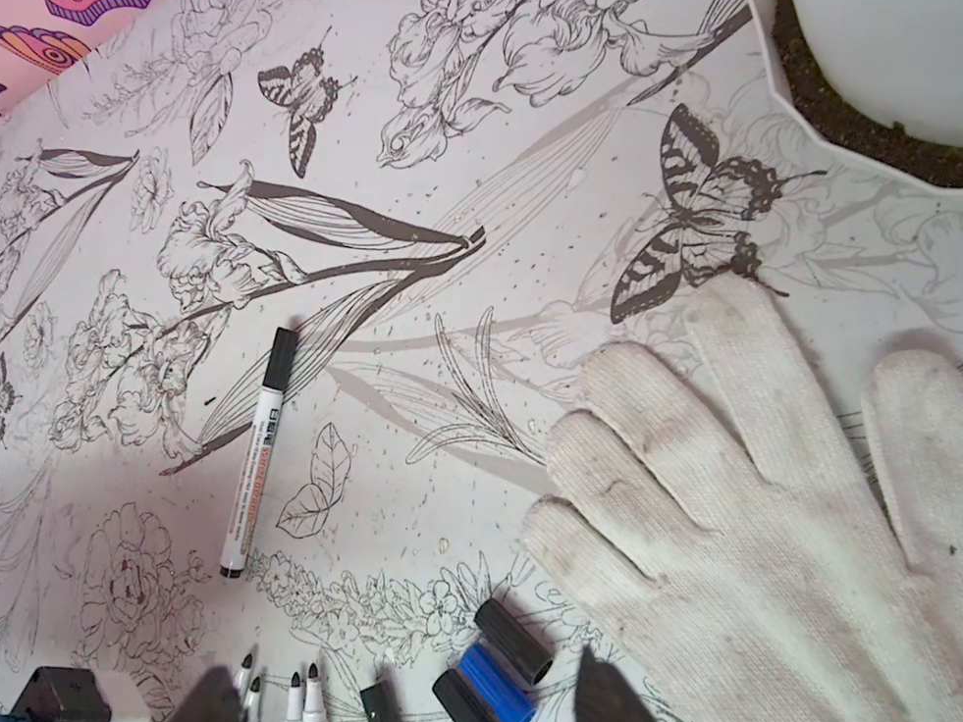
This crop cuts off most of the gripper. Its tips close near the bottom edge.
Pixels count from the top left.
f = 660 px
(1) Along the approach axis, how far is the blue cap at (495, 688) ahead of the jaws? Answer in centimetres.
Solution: 12.2 centimetres
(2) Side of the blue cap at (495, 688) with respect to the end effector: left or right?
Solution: Right
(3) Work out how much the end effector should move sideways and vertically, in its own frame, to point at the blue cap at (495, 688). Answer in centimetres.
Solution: 3.6 centimetres to the right, 15.9 centimetres down
